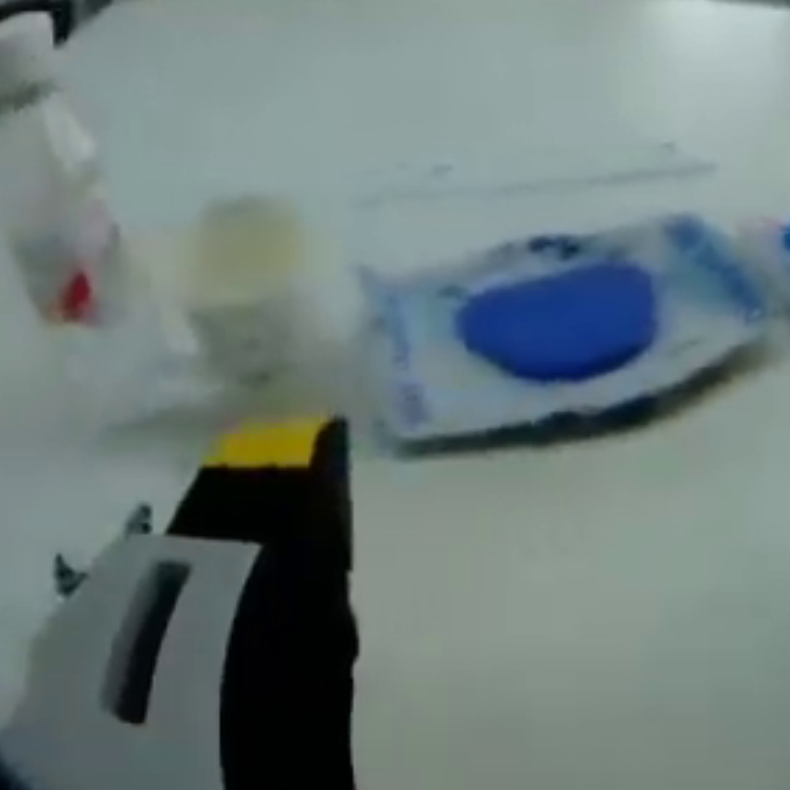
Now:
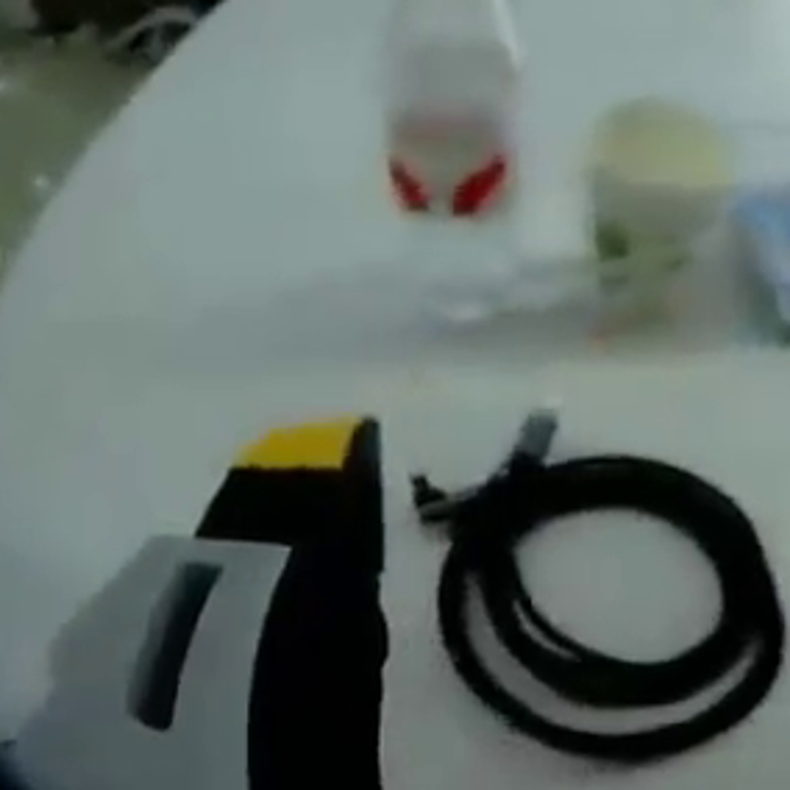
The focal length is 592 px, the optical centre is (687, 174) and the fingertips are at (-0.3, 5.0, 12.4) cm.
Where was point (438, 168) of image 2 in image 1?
[42, 281]
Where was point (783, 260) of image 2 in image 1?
[410, 361]
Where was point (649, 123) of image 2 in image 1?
[232, 227]
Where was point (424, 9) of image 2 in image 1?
[10, 138]
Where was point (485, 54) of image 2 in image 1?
[46, 170]
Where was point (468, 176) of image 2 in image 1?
[64, 289]
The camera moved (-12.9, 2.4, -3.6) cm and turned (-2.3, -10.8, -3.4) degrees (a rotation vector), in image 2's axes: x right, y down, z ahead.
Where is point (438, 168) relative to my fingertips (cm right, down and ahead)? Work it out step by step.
Same point in image 1: (42, 281)
Lens distortion: too large to triangulate
Estimated depth ≈ 19.4 cm
Right of the camera ≈ -8.7 cm
Down from the camera ≈ -0.2 cm
From the fingertips = (right, down, depth) - fingertips = (-8.7, -0.2, 19.4) - (-0.3, 5.0, 12.4) = (-8.4, -5.2, 7.0) cm
Between the fingers? no
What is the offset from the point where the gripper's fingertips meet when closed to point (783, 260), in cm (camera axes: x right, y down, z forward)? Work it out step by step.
Same point in image 1: (410, 361)
Lens distortion: too large to triangulate
Estimated depth ≈ 30.2 cm
Right of the camera = (x - centre x) · depth / focal length = (783 - 687) · 30.2 / 592 = 4.9 cm
Down from the camera = (y - centre y) · depth / focal length = (260 - 174) · 30.2 / 592 = 4.4 cm
From the fingertips = (right, down, depth) - fingertips = (4.9, 4.4, 30.2) - (-0.3, 5.0, 12.4) = (5.2, -0.6, 17.8) cm
Between the fingers? no
